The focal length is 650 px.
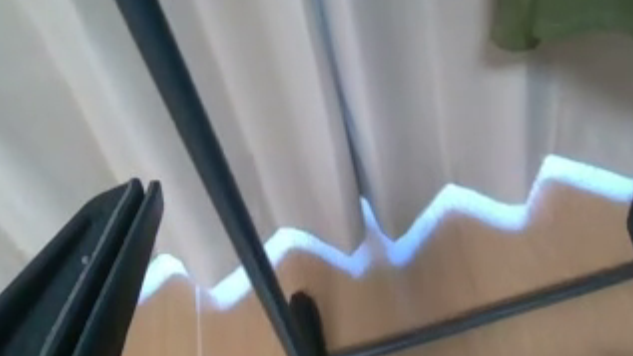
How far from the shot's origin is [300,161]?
748 millimetres

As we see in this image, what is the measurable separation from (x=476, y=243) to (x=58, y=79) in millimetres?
584

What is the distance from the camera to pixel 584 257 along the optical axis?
87.9 centimetres

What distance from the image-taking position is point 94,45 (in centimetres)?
62.1

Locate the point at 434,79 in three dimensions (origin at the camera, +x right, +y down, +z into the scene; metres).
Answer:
(0.128, -0.106, 0.710)

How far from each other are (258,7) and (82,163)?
0.950ft

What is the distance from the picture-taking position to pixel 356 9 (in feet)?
1.947

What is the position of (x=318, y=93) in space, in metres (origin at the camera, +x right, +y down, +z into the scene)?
(0.002, -0.081, 0.633)

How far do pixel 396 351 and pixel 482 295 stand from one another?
5.58 inches

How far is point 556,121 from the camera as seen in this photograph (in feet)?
2.699

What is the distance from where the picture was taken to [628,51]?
2.402 feet

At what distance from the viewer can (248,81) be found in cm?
67.4

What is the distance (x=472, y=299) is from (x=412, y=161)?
0.226m

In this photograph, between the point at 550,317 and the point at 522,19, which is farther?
the point at 550,317

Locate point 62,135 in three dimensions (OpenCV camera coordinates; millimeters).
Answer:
(-269, -45, 707)

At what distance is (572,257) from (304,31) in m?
0.528

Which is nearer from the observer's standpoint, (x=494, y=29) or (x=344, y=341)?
(x=494, y=29)

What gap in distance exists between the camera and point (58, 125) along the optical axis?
0.693 meters

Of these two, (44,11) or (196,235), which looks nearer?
(44,11)

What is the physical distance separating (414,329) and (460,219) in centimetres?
18.4

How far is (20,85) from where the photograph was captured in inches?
25.77
